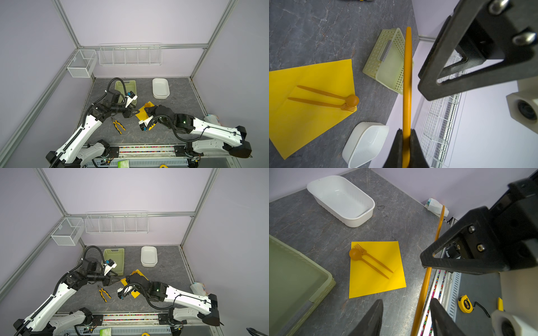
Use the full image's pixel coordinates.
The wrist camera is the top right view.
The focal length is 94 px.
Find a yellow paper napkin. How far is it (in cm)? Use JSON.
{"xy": [298, 123], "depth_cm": 23.3}
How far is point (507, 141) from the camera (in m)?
0.511
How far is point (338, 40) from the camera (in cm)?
26.6
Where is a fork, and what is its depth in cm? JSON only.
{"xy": [347, 107], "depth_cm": 34.3}
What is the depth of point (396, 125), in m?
0.683
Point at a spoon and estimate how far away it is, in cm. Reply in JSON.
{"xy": [351, 100], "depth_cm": 33.9}
